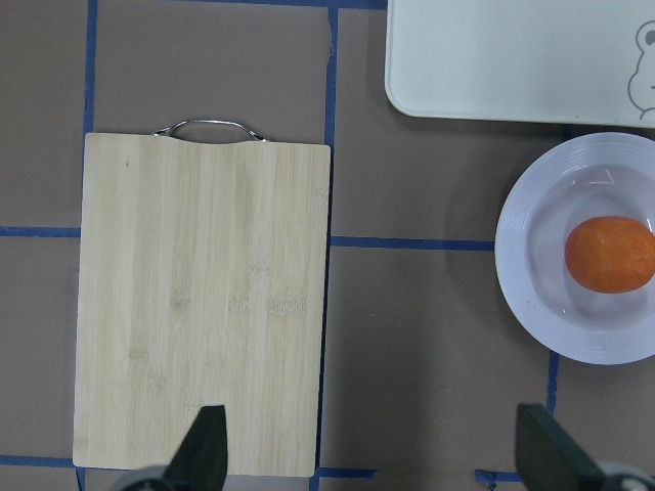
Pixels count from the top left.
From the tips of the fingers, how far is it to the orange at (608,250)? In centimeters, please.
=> 35 centimeters, roughly.
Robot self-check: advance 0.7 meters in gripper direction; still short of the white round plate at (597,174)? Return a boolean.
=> False
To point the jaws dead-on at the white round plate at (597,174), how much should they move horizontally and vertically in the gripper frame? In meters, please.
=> You'd move 0.25 meters right and 0.10 meters up.
